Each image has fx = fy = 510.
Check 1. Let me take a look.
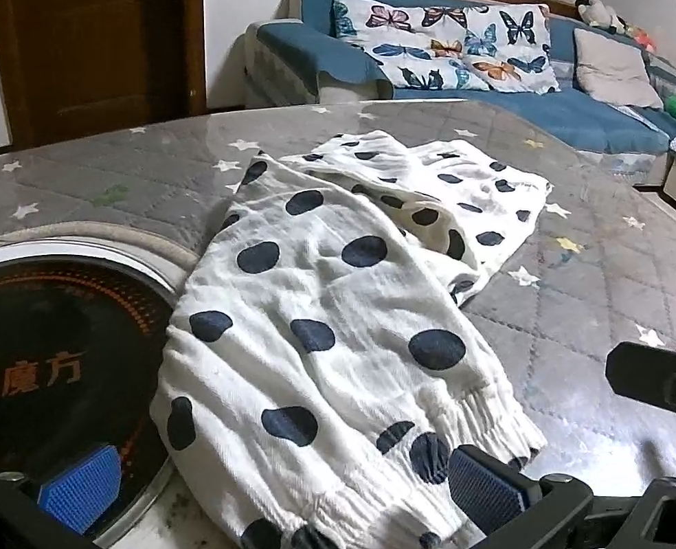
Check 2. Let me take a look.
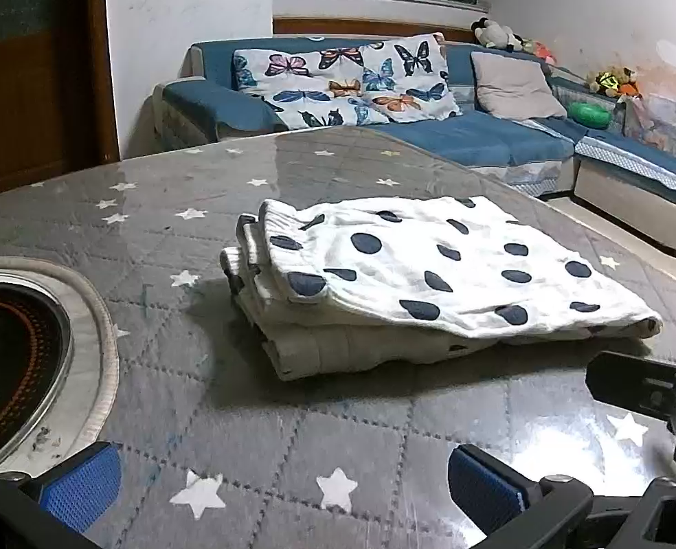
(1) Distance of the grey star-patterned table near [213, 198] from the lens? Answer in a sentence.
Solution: Relative to the camera, the grey star-patterned table near [213, 198] sits at a depth of 49.9 cm.
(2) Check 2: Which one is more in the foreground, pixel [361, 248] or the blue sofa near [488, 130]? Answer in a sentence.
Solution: Of pixel [361, 248] and the blue sofa near [488, 130], nearest the camera position is pixel [361, 248].
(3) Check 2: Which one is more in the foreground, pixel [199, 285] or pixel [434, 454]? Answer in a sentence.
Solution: For pixel [199, 285] versus pixel [434, 454], closer to the camera is pixel [434, 454].
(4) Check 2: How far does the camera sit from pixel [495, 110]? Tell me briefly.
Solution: The depth of pixel [495, 110] is 263.4 cm.
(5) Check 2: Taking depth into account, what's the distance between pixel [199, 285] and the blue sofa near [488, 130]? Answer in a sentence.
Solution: The distance from pixel [199, 285] to the blue sofa near [488, 130] is 221.7 cm.
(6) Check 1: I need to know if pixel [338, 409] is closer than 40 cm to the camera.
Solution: Yes.
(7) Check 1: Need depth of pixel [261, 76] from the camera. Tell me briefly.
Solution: Pixel [261, 76] is at a depth of 180.8 cm.
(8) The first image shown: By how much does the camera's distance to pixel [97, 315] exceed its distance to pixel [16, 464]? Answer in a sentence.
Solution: Pixel [97, 315] is farther from the camera than pixel [16, 464] by 8.5 cm.
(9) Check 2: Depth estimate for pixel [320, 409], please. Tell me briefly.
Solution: The camera sees pixel [320, 409] at a depth of 25.8 cm.
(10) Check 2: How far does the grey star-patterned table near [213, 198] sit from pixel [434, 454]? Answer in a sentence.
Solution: From pixel [434, 454] to the grey star-patterned table near [213, 198] it is 35.4 cm.
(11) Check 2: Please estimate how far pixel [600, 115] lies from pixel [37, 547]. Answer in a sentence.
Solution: Measured point to point, pixel [600, 115] and pixel [37, 547] are 310.4 cm apart.
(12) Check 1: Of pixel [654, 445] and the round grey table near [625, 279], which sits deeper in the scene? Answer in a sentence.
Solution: Comparing the round grey table near [625, 279] and pixel [654, 445], the more distant object is the round grey table near [625, 279].
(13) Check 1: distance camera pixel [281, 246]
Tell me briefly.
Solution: The camera sees pixel [281, 246] at a depth of 26.0 cm.
